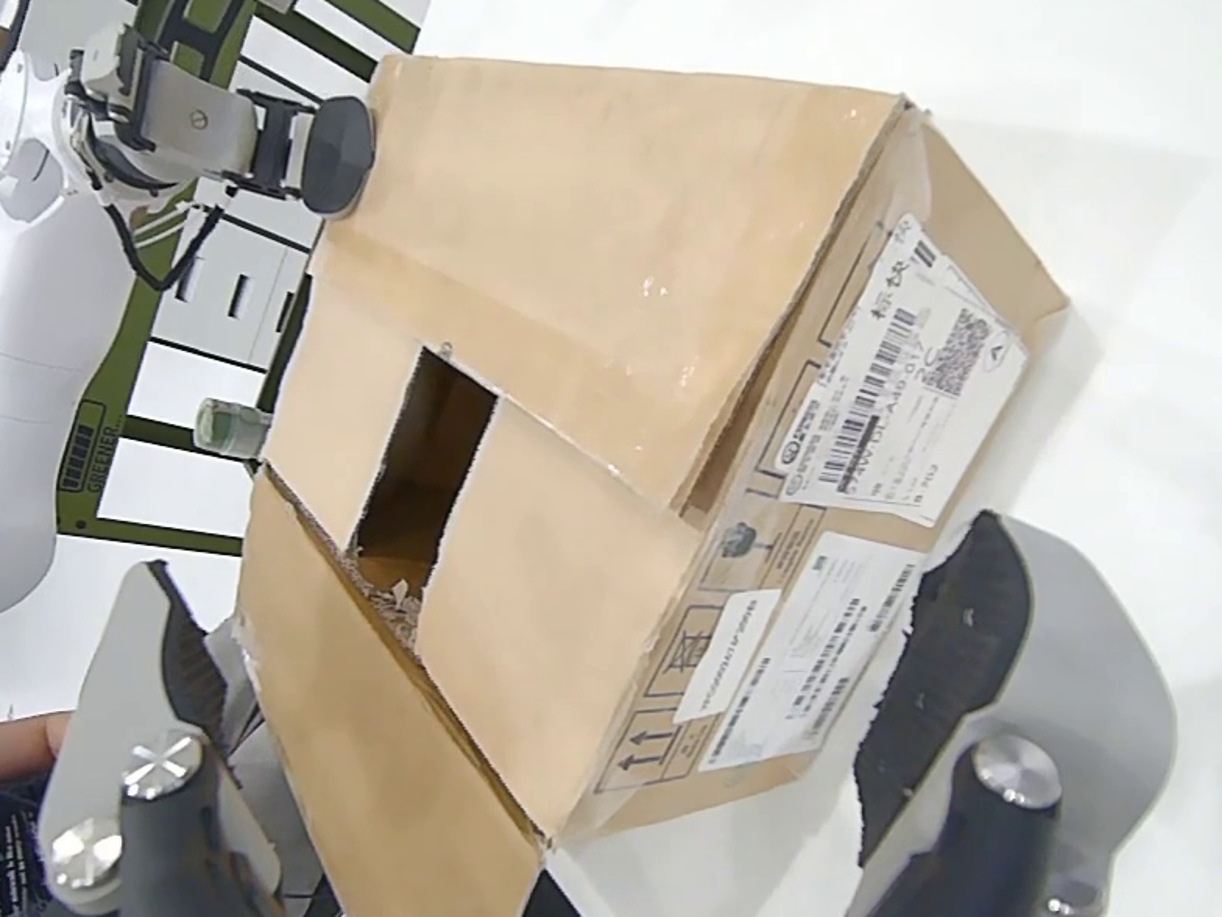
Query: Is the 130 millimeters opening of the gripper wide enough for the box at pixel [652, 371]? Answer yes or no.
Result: No
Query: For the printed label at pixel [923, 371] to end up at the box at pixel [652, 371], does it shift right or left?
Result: Left
